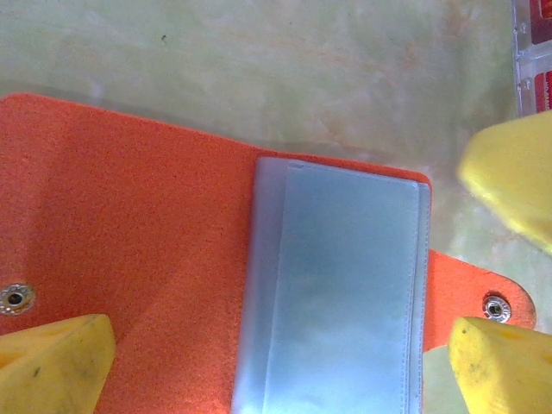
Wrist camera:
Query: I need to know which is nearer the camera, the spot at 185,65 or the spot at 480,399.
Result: the spot at 480,399
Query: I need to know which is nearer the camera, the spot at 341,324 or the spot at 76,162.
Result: the spot at 76,162
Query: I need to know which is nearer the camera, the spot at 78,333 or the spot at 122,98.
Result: the spot at 78,333
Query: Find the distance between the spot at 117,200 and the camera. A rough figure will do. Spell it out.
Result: ninety-five millimetres
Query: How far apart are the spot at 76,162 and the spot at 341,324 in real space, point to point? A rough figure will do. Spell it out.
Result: ninety-six millimetres
